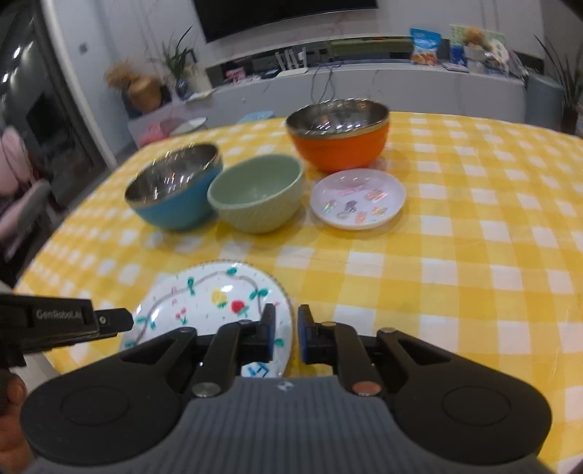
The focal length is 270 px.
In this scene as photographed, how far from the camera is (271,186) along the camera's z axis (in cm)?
28.3

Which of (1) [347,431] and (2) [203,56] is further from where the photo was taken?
(2) [203,56]

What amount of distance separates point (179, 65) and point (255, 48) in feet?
1.925

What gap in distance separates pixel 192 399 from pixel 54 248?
1.783ft

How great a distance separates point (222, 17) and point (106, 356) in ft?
6.293

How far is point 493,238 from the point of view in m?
0.194

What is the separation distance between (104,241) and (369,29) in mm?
1714

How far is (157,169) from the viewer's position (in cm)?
30.9

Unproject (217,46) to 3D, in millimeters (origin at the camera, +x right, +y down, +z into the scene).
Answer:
(-494, -1404, 1511)

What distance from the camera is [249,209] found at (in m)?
0.216

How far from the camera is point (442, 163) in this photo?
289mm

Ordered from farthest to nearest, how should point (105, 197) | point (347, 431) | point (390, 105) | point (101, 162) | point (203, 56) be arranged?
1. point (101, 162)
2. point (203, 56)
3. point (390, 105)
4. point (105, 197)
5. point (347, 431)

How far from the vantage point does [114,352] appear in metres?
0.199

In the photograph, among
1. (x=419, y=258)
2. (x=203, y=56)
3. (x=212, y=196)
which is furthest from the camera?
(x=203, y=56)

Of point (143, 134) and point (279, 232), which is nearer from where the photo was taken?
point (279, 232)

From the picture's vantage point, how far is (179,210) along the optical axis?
0.259 meters

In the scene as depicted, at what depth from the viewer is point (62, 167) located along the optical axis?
1.895 meters

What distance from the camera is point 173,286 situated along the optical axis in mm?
217

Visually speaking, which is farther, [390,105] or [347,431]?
[390,105]

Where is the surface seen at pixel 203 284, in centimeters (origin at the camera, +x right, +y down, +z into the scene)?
(-6.8, 3.2, 21.5)

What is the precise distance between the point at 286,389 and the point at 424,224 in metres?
0.218

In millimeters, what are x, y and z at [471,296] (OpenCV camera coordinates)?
(135, 37, 165)

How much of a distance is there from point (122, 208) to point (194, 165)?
0.194m
